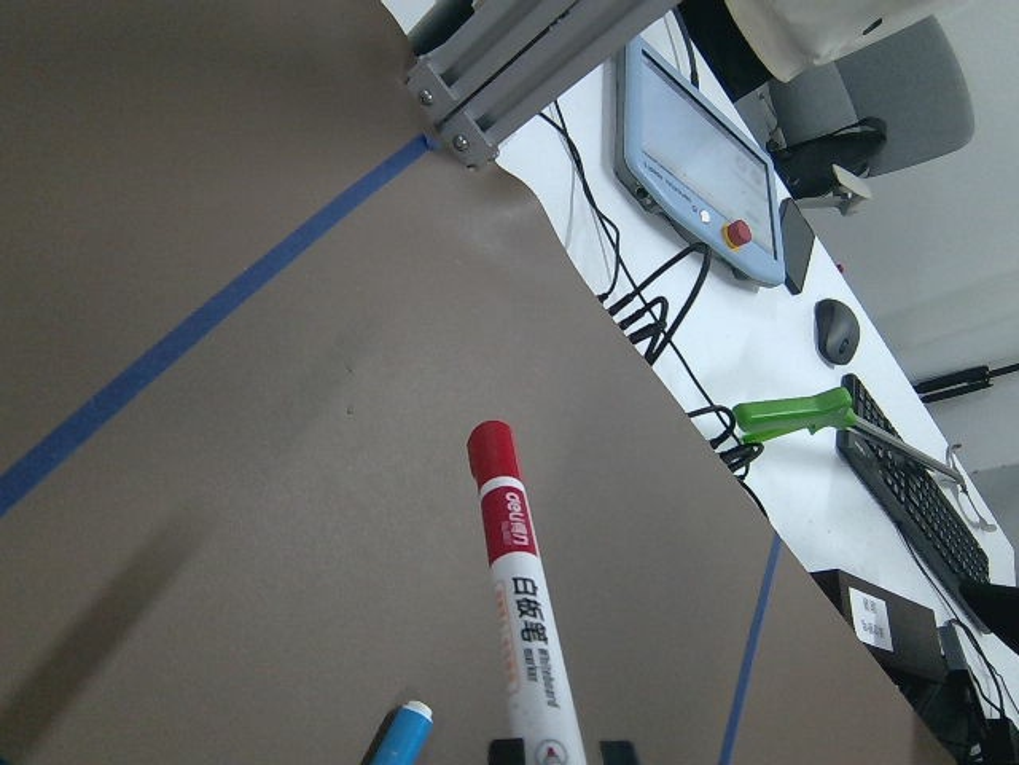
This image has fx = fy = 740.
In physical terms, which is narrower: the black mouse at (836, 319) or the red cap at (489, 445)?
the red cap
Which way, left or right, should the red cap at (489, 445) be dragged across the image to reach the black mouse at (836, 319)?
right
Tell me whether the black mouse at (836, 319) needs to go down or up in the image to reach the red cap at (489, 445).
down
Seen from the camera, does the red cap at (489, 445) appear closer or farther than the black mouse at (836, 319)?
closer
